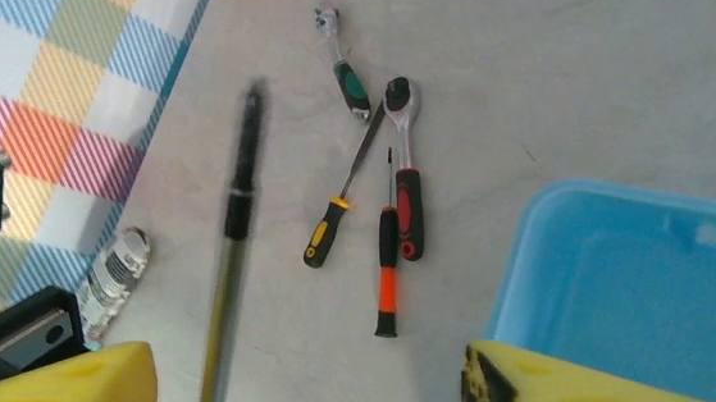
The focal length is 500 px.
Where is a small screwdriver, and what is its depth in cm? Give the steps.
Location: (390, 234)
Opposite edges: (385, 337), (390, 147)
Apparent size = √((390 - 385)² + (337 - 147)²) = 190 px
Real size ≈ 14.7 cm
Depth = focal length · real size / apparent size = 500 · 14.7 / 190 = 38.7 cm
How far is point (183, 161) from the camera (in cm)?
62.3
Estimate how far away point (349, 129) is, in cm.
44.6
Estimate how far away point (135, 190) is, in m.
0.690
